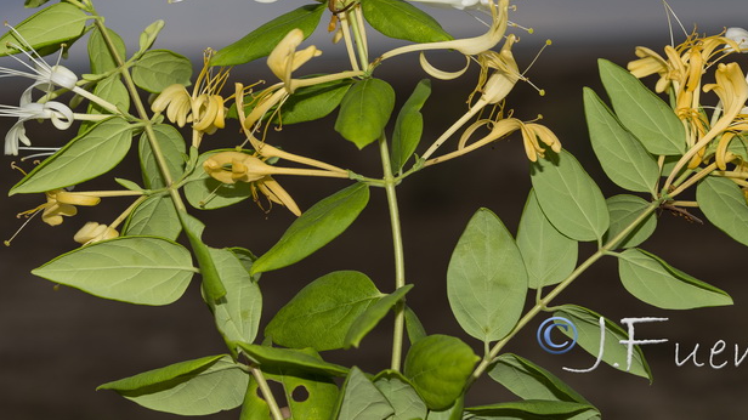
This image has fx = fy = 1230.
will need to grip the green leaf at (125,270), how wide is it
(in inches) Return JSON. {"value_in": 0.7}
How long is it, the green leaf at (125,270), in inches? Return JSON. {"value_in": 1.9}
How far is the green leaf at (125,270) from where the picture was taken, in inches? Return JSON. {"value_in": 14.2}
